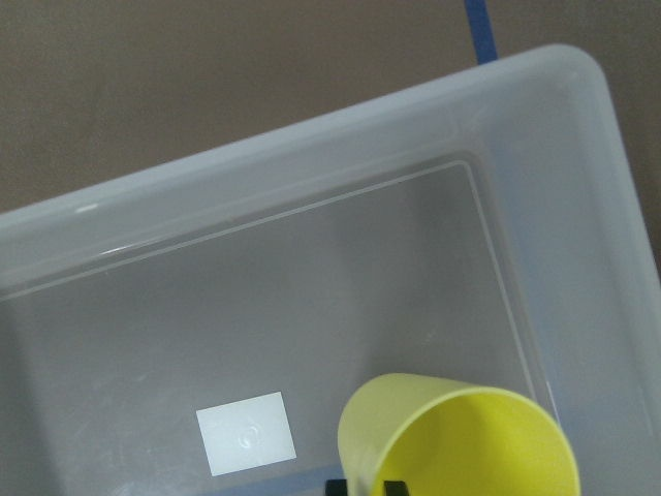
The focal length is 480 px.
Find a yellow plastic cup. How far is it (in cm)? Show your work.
Position in the image: (520, 457)
Edges: (339, 435), (563, 435)
Apparent size = 563 − 339 = 224 px
True size ≈ 9.6 cm
Distance from the camera = focal length × true size ÷ apparent size = 480 × 9.6 ÷ 224 = 20.6 cm
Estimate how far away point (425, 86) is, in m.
0.140
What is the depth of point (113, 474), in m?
0.247
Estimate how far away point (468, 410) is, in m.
0.222
